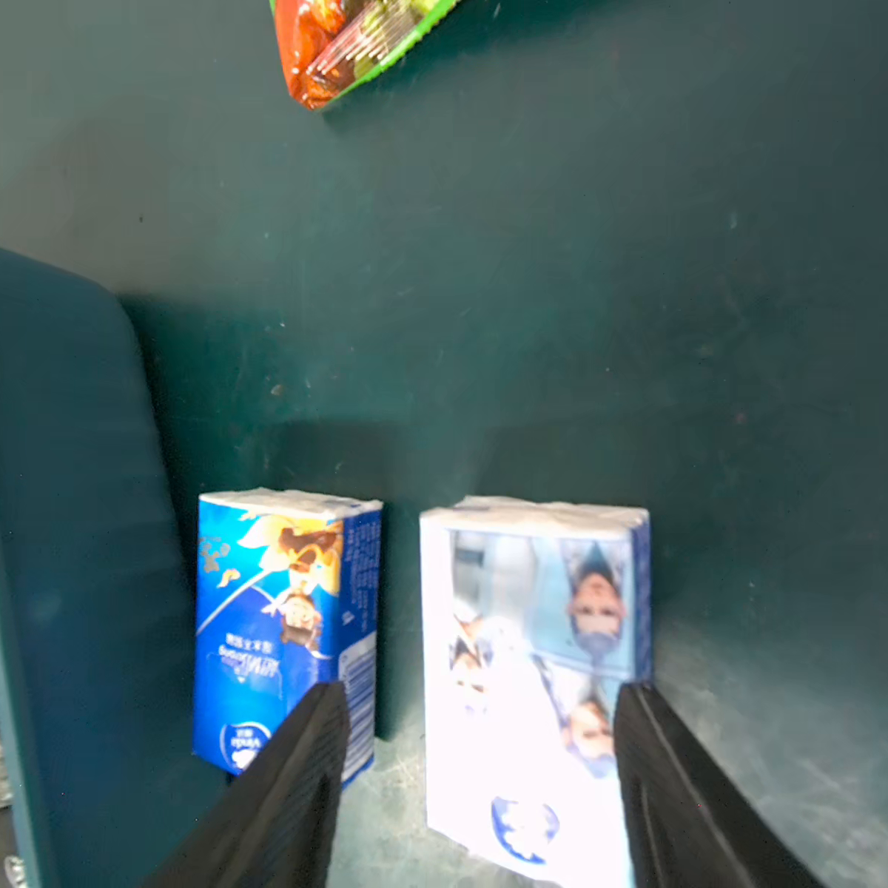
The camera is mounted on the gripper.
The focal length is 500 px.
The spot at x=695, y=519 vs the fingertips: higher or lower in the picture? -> The spot at x=695, y=519 is higher in the picture.
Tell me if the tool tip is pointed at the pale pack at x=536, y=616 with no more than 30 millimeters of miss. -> Yes.
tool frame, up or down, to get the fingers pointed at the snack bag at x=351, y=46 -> Move up.
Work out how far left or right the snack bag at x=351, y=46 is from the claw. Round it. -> Maybe 0.03 meters left.
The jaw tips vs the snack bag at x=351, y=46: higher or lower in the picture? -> The jaw tips are lower in the picture.
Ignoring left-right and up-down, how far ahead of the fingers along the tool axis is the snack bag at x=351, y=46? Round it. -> 0.12 meters or so.
